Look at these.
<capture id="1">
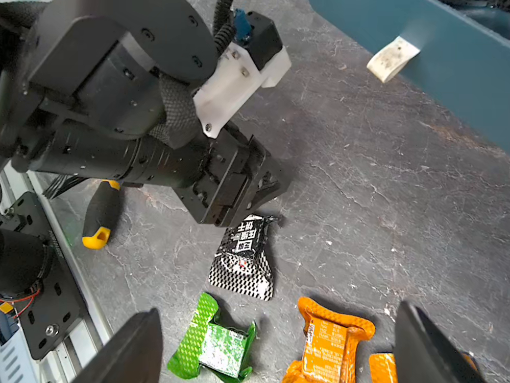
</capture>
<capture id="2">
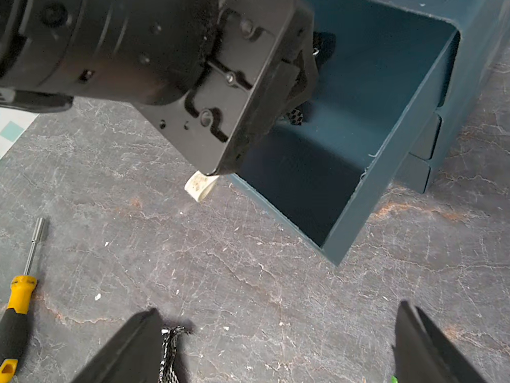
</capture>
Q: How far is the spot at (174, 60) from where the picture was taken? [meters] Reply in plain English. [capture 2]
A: The camera sees the spot at (174, 60) at a depth of 0.113 metres.
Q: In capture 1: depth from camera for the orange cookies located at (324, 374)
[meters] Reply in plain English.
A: The depth at the orange cookies located at (324, 374) is 0.294 metres.
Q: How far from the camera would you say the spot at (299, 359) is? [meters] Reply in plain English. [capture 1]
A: The estimated depth of the spot at (299, 359) from the camera is 0.319 metres.
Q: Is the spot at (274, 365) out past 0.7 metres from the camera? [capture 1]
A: nope
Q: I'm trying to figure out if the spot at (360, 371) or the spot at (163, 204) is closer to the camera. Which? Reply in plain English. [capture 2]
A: Of the spot at (360, 371) and the spot at (163, 204), the shallower in depth is the spot at (360, 371).
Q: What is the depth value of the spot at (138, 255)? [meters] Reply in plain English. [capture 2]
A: The spot at (138, 255) sits 0.444 metres from the camera.
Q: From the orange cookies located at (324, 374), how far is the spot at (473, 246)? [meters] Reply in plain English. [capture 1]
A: The distance from the orange cookies located at (324, 374) to the spot at (473, 246) is 0.159 metres.
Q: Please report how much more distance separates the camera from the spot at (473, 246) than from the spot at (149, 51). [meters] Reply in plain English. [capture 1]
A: The depth gap between the spot at (149, 51) and the farther spot at (473, 246) is 0.145 metres.
